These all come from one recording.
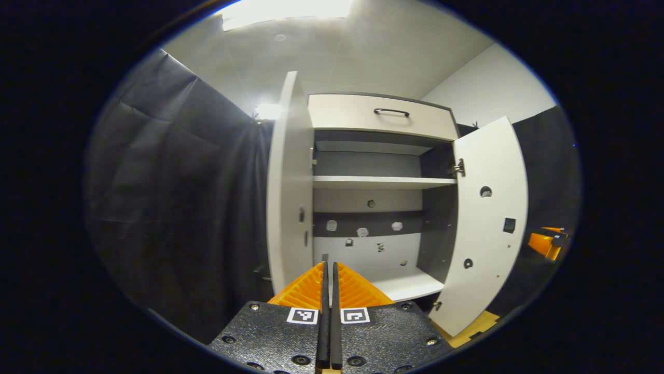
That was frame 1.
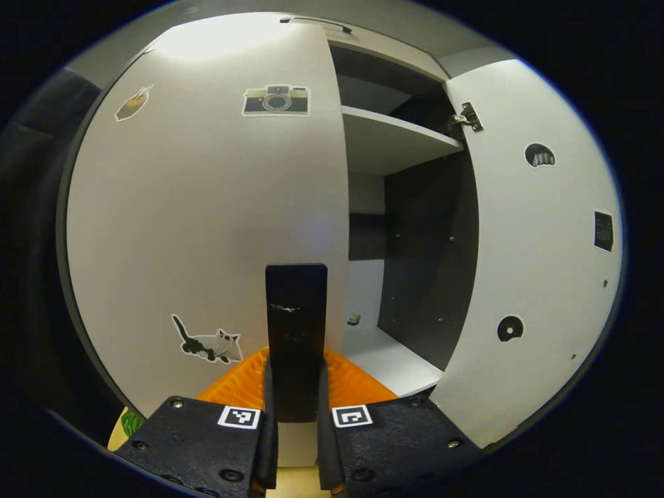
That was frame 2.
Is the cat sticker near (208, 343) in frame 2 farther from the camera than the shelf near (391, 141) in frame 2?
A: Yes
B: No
B
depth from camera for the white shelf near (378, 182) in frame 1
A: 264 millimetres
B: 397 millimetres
B
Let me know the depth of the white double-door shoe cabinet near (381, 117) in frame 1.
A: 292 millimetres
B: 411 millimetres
B
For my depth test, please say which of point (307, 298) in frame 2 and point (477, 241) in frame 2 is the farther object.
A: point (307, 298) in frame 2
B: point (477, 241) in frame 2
B
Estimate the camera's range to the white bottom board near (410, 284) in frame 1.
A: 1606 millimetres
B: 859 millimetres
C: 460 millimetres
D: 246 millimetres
C
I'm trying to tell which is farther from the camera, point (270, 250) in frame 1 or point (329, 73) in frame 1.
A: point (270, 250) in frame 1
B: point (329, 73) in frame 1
B
